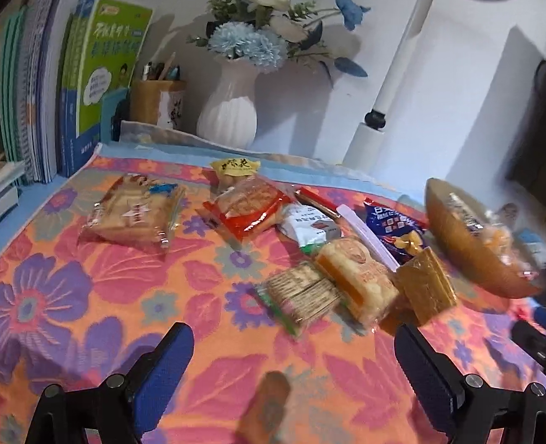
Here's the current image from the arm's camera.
What's the camera-distance offset of the blue chip bag at (398, 230) beyond the small brown snack at (428, 286)? Answer in a sentence. The gap is 10.8 cm.
What's the distance to the white lamp post at (389, 84) from the camera position? Tell me briefly. Looks like 34.8 cm.
distance from camera to the floral cloth at (79, 314)? Answer in a sentence. It's about 13.7 cm away.
Distance, the floral cloth at (79, 314) to the red-edged cracker pack at (247, 209)? Tell me briefly. Best guess: 17.0 cm.
Does the toast pack at (134, 218) sit beyond the 10 cm mark from the camera? yep
How much distance separates the camera from the pen holder at (157, 100)? Answer in a sentence. That's 33.8 cm.
